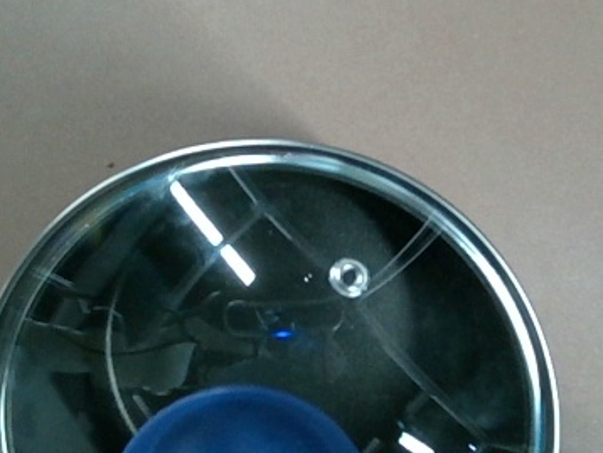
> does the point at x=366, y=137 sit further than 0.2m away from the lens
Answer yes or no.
yes
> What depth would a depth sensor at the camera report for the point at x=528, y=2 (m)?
0.258m
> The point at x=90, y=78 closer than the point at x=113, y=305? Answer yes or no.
no
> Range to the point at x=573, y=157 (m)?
0.260m
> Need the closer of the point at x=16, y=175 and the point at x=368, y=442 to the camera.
the point at x=368, y=442
